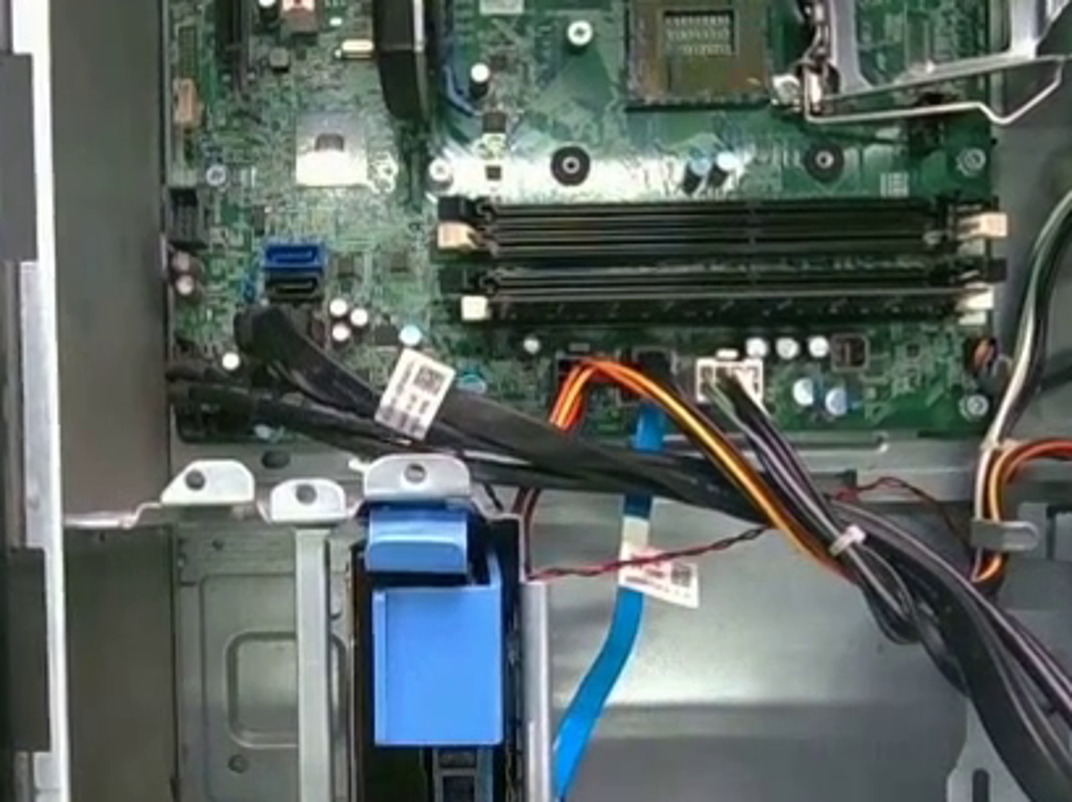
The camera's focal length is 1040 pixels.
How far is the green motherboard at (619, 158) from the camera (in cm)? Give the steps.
Real size ≈ 24.2 cm
Opposite edges: (171, 158), (992, 158)
Apparent size = 992 − 171 = 821 px
Distance = focal length × real size / apparent size = 1040 × 24.2 / 821 = 30.7 cm
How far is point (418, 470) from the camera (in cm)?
17.2
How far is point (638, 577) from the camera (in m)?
0.264
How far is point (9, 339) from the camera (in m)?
0.159
